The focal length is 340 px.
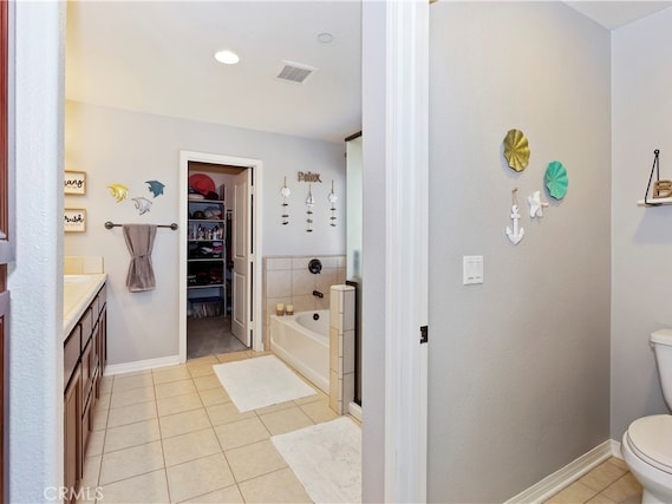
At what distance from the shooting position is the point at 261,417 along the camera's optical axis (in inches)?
93.2

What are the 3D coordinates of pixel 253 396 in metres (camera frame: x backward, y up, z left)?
(-2.67, -1.15, 0.66)

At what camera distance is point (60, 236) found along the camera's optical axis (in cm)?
62

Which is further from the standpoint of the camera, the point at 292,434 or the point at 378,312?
the point at 292,434

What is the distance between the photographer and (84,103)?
9.47 ft

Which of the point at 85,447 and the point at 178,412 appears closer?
the point at 85,447

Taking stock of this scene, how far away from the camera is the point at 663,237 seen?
1845 millimetres

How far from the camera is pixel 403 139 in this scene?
43.0 inches

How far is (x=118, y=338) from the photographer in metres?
3.07

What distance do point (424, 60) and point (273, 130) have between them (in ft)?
9.33

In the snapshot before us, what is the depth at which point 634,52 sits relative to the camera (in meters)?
1.92

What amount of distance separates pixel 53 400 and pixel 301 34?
211 centimetres

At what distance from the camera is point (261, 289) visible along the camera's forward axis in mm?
3771

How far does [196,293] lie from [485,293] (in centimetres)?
521

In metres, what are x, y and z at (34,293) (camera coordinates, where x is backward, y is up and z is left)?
(-0.57, -0.07, 0.53)

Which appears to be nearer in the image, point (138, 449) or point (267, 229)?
point (138, 449)

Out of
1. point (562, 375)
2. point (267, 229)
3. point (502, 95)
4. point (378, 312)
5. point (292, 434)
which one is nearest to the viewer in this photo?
point (378, 312)

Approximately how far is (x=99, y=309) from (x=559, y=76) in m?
3.17

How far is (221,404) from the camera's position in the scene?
99.8 inches

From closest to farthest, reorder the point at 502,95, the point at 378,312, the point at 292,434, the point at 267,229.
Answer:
the point at 378,312 → the point at 502,95 → the point at 292,434 → the point at 267,229

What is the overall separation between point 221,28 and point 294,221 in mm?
2261

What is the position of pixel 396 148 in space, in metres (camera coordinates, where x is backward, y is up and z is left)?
(-1.09, 0.33, -0.19)

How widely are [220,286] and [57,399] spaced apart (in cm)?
513
